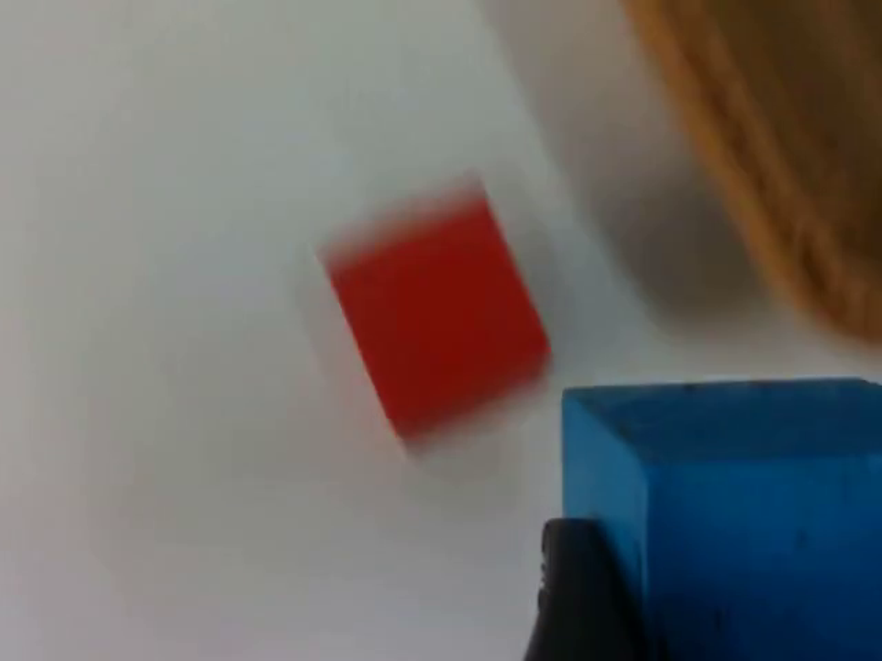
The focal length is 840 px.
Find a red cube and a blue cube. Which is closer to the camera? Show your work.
Red cube: pixel (438, 320), depth ≈ 21.6 cm
Blue cube: pixel (744, 511), depth ≈ 9.2 cm
Comparison: 9.2 < 21.6
Closer: blue cube
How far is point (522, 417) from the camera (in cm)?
26.4
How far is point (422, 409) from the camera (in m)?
0.213
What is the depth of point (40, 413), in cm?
27.0
